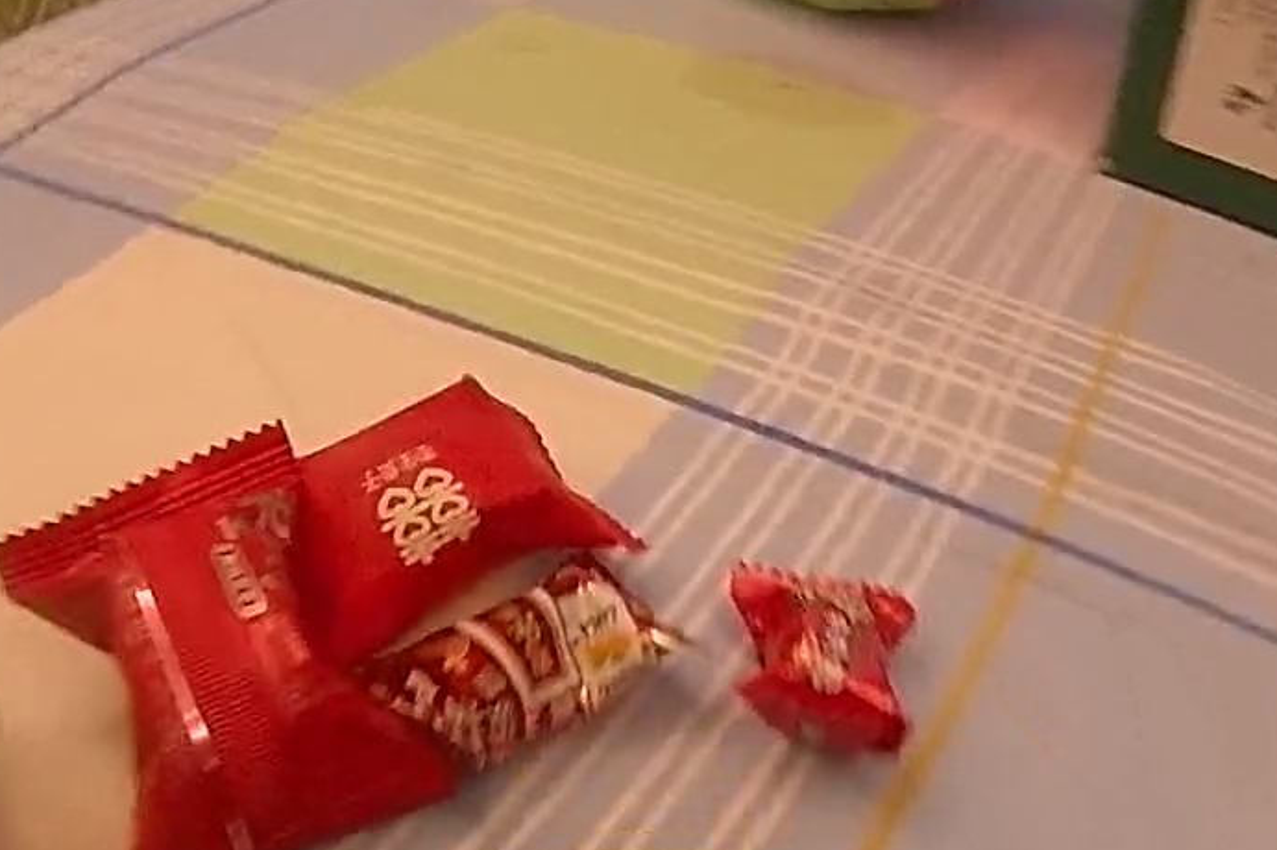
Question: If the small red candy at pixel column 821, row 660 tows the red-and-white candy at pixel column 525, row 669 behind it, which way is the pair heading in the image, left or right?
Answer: Right

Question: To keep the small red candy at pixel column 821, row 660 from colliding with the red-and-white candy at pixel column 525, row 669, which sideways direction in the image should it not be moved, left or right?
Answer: Left

